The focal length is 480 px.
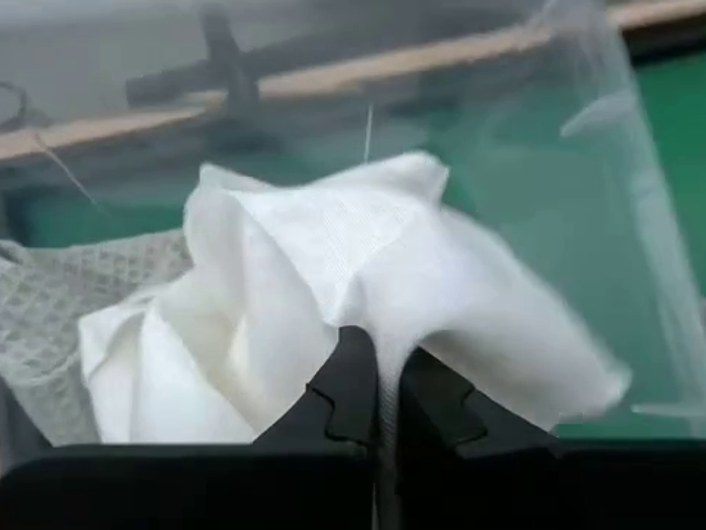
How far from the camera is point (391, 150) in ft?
0.996

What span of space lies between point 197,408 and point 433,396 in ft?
0.316

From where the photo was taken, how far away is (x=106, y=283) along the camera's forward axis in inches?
9.67

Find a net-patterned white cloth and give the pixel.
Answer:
(46, 318)

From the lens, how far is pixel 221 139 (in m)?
0.291

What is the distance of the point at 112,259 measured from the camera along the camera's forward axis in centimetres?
25.0

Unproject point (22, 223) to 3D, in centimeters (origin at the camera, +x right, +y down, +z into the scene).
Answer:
(-19.8, -2.5, 27.3)

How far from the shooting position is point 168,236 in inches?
10.25

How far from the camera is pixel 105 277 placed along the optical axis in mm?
246

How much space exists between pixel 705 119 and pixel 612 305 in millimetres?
147

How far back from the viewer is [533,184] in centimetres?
30.4

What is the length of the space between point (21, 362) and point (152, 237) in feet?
0.291

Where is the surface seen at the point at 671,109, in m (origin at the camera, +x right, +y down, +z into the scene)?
(0.210, -0.102, 0.324)

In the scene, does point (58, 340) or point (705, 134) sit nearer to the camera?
point (58, 340)

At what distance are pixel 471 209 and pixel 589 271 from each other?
0.079 m

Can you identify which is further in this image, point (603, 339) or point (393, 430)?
point (603, 339)

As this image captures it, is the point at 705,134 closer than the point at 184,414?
No

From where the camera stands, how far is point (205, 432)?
0.140 m

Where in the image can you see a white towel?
[293,280]
